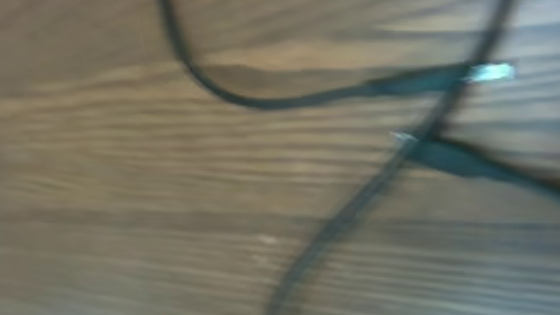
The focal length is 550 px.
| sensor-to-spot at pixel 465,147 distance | 20.3cm |
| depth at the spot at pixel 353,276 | 22.9cm |
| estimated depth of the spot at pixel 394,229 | 21.9cm |
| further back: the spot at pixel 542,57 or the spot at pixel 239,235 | the spot at pixel 239,235 |
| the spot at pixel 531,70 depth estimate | 19.0cm |
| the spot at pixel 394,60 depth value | 21.2cm |
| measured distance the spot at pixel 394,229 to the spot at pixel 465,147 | 4.2cm |
